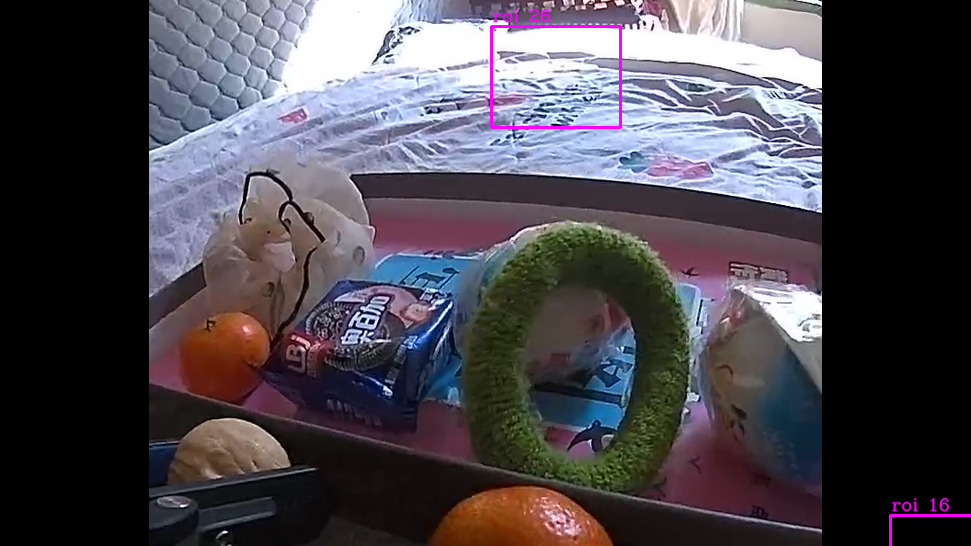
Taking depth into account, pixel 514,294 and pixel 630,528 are 0.064 m apart.
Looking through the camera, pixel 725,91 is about 0.636 m away.
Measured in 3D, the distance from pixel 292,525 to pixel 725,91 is 0.685 m.
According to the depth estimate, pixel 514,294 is 0.143 m from the camera.
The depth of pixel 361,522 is 0.147 m.
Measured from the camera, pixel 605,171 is 0.425 m away.
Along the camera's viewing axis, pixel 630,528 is 0.108 m out.
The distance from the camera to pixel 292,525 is 0.114 m.
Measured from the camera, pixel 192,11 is 0.824 m away.
